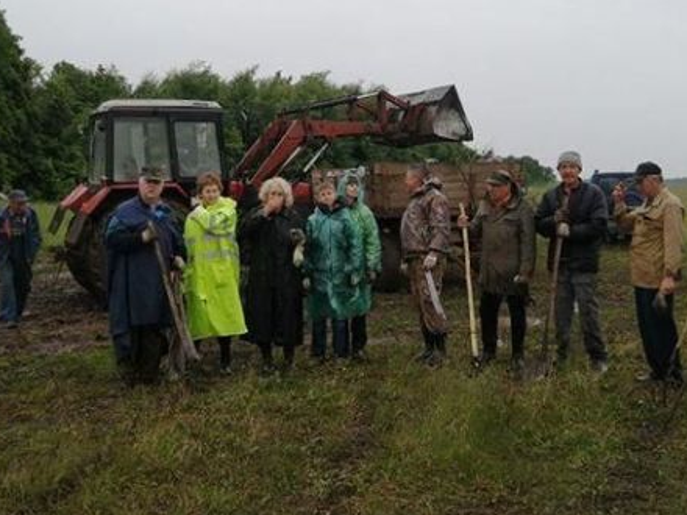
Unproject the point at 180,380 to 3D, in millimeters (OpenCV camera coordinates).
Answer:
(-1271, 955, 6419)

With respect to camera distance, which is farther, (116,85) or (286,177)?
(116,85)

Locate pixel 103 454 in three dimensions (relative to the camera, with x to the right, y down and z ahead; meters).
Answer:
(-1.39, 1.14, 4.81)

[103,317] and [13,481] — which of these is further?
[103,317]

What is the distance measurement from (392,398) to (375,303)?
4542mm

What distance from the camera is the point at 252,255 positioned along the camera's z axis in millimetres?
6648

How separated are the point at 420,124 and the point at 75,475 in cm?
807

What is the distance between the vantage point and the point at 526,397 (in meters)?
5.55

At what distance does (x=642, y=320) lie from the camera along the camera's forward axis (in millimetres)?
6014

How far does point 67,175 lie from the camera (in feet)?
115

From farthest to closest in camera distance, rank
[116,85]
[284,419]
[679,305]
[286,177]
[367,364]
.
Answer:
[116,85]
[286,177]
[679,305]
[367,364]
[284,419]

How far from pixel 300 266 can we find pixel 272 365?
890mm

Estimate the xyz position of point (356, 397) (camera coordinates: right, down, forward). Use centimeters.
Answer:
(10, 102, 589)

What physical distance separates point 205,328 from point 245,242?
77 centimetres

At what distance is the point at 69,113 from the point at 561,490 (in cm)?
3488

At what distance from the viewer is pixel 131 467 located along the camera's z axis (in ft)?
15.2

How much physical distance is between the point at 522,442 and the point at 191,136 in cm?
672

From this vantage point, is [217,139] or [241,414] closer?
[241,414]

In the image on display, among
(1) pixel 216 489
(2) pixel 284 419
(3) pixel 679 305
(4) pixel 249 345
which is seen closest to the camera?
(1) pixel 216 489

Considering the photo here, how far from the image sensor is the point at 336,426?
17.4 feet

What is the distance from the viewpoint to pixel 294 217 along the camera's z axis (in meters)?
6.70

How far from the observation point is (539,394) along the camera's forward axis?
5.59 meters

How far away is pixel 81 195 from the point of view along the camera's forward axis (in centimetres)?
1042
